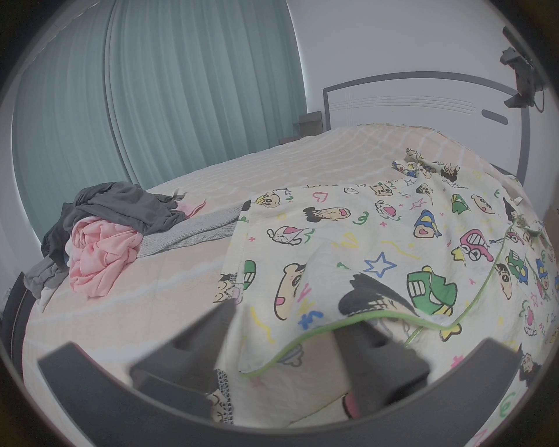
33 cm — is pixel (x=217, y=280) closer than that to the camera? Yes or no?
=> yes
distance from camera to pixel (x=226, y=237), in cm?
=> Roughly 20.1 cm from the viewpoint.
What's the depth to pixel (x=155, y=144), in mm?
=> It's roughly 881 mm from the lens.
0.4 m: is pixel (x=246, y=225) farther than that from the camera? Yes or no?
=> no
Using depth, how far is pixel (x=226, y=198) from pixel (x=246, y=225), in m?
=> Straight line: 0.148 m.
